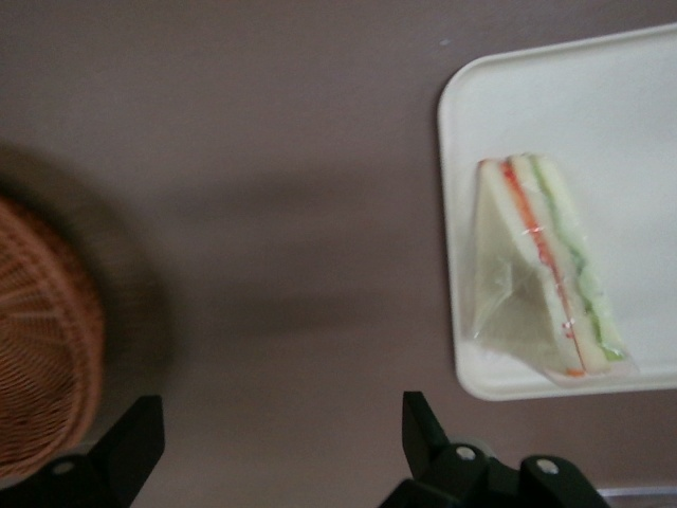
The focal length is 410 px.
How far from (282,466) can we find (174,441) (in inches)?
4.36

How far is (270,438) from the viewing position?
1.292ft

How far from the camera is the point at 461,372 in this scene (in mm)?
346

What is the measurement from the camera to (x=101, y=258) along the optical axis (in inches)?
13.55

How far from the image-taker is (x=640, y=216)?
0.297 m

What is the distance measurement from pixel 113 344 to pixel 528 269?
35.3cm

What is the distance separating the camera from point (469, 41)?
27.1 cm

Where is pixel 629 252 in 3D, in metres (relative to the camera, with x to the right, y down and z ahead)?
(0.216, -0.005, 0.306)

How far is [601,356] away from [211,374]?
307 millimetres

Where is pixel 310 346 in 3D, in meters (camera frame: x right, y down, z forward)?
(-0.027, 0.076, 0.357)

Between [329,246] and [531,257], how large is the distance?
0.146 metres

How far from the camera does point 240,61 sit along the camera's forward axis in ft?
0.940

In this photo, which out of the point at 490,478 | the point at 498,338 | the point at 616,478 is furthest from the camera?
the point at 616,478

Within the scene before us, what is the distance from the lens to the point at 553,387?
34.5cm

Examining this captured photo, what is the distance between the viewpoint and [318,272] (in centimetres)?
33.3

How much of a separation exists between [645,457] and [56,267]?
508mm

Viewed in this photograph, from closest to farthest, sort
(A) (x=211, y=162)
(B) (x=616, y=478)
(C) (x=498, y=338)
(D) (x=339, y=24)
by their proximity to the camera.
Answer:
(D) (x=339, y=24)
(A) (x=211, y=162)
(C) (x=498, y=338)
(B) (x=616, y=478)

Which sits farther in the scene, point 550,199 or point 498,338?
point 498,338

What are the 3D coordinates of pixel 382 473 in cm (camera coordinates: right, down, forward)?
(4.0, 20.8, 39.7)

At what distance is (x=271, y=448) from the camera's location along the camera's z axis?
1.305ft

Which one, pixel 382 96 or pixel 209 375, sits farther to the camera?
pixel 209 375

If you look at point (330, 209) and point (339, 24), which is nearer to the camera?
point (339, 24)

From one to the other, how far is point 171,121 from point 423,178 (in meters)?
0.192
